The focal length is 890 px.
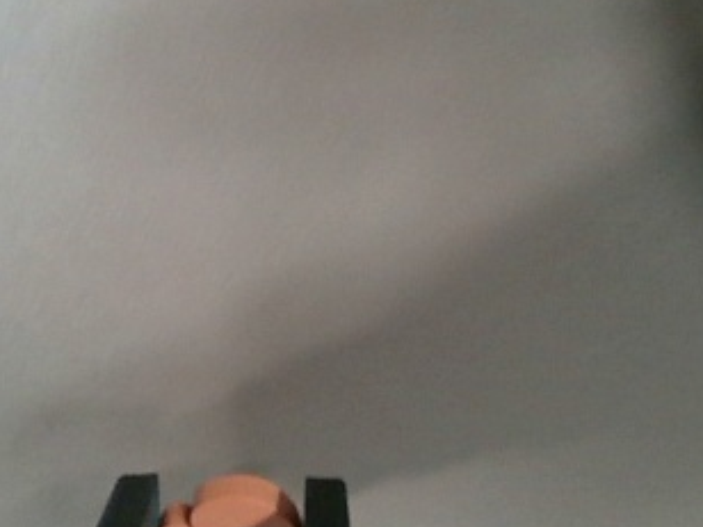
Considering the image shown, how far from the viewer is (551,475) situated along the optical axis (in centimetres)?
19.8

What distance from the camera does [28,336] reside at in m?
0.18

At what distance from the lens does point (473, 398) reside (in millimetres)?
190

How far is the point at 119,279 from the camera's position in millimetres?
175

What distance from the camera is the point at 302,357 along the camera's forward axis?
18.4 cm

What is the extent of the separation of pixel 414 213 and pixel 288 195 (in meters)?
0.03

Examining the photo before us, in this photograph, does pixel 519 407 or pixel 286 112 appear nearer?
pixel 286 112

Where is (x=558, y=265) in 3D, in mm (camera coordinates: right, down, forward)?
(42, 0, 183)

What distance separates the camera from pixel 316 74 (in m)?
0.17

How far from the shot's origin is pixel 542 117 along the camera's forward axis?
0.17 metres

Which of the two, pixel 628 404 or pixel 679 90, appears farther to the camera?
pixel 628 404

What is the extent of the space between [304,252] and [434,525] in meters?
0.07

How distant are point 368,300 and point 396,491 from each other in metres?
0.04

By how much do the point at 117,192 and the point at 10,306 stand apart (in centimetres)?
3.3

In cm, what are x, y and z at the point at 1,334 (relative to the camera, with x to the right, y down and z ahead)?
(-7.1, 1.4, 17.6)

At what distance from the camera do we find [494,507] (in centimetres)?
19.9

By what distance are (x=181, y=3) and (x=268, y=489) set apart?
0.296 ft

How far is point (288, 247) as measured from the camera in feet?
0.58

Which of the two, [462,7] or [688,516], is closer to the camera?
[462,7]

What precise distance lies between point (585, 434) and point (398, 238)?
6.1 centimetres

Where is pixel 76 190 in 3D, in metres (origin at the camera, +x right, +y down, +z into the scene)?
(-0.054, -0.014, 0.169)
